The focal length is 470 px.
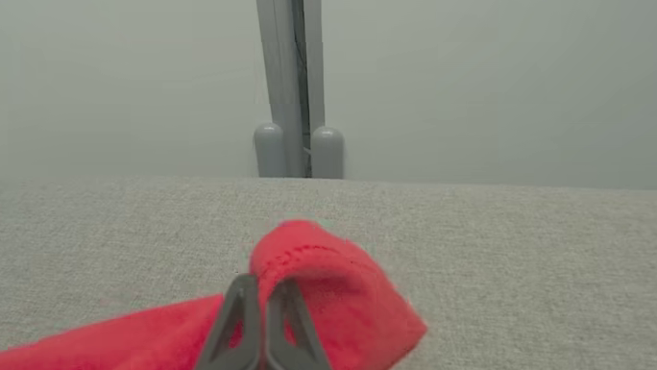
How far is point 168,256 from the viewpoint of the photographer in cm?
22.3

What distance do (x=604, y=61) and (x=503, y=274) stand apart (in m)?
0.387

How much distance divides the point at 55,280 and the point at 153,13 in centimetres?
41.9

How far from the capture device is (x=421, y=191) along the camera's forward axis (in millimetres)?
278

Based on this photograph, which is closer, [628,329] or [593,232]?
[628,329]

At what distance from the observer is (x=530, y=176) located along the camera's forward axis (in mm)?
593

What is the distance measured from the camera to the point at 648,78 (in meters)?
0.518

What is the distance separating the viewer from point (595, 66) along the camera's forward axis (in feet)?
1.702

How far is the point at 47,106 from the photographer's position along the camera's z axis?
0.624m

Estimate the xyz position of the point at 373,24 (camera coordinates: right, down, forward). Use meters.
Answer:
(0.042, -0.163, 0.520)

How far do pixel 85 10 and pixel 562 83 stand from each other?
52.8 cm

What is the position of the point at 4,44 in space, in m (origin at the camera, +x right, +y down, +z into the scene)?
(-0.420, -0.185, 0.578)

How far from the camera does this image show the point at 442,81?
544mm

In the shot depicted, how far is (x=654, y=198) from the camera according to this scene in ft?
0.889

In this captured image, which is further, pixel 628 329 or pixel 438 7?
pixel 438 7

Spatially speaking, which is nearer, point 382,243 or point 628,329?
point 628,329

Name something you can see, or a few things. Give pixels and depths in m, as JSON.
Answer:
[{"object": "post", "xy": [283, 3], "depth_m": 0.534}]

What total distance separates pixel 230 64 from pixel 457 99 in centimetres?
26.0
